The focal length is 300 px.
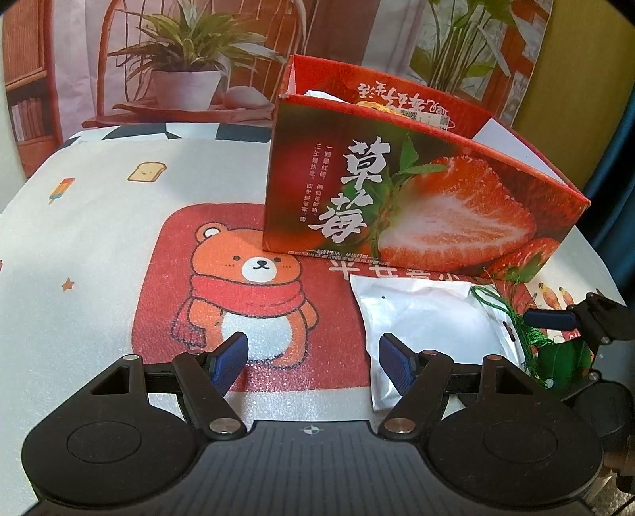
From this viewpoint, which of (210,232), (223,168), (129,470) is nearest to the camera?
(129,470)

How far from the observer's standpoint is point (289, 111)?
0.14 metres

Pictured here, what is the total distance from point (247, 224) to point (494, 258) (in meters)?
0.22

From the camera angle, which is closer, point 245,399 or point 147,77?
point 245,399

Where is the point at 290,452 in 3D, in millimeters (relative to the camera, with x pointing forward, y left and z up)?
(51, 4, -37)

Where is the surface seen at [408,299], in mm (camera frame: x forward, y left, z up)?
(194, -66, -23)

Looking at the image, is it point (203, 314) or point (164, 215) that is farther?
point (164, 215)

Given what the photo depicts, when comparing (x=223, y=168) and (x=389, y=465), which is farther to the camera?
(x=223, y=168)

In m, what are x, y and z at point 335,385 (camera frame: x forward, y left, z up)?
(0.162, -0.013, -0.069)

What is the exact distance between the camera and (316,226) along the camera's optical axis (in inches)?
7.87

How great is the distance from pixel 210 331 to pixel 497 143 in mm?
377

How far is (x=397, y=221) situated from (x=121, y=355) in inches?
7.81

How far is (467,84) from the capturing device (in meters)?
0.44

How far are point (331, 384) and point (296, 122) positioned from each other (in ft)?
0.48

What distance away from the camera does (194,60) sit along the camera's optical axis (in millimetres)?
381

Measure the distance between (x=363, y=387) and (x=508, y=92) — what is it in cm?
65.3

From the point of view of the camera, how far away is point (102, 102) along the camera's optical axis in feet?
1.28

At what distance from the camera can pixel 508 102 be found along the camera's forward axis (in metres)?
0.46

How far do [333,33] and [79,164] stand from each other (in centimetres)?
43.1

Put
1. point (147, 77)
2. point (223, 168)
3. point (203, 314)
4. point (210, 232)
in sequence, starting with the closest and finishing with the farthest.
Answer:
1. point (203, 314)
2. point (210, 232)
3. point (223, 168)
4. point (147, 77)

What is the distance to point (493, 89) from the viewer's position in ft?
1.45

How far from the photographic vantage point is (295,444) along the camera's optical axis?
54 millimetres

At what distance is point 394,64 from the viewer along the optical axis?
16.77 inches
